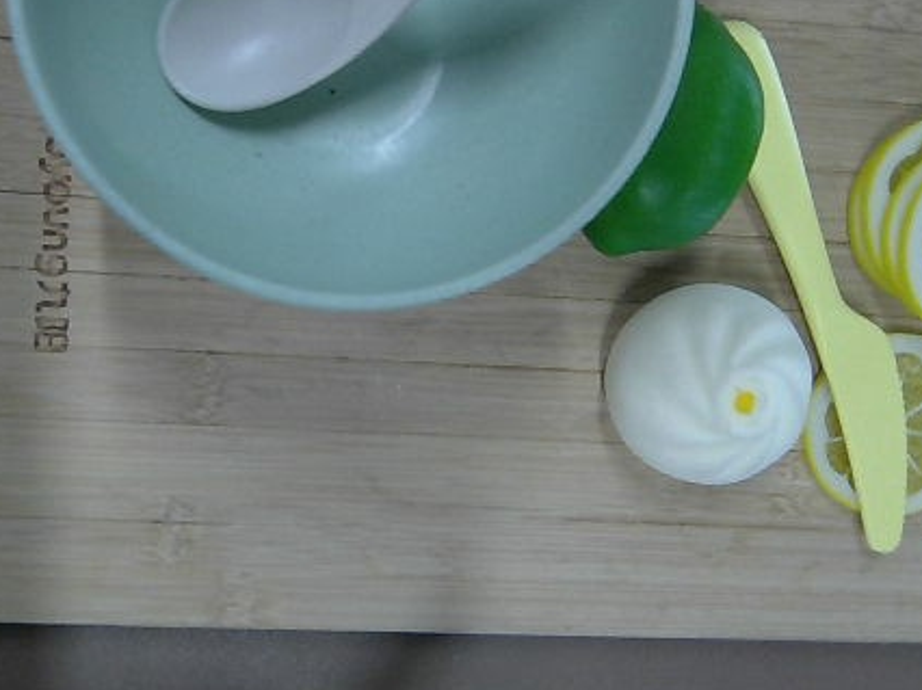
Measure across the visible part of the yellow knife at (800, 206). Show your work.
Physical size ≈ 16.6 cm
Opposite edges: (741, 22), (903, 520)
Size in pixels = √((903 - 741)² + (520 - 22)²) = 524 px
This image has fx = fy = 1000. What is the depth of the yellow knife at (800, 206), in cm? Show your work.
Depth = focal length · physical size / size in pixels = 1000 · 16.6 / 524 = 31.7 cm
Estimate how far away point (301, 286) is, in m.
0.191
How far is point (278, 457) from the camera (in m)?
0.305
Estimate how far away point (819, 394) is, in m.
0.313
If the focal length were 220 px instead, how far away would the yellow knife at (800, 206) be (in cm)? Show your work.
Depth = focal length · physical size / size in pixels = 220 · 16.6 / 524 = 7.0 cm
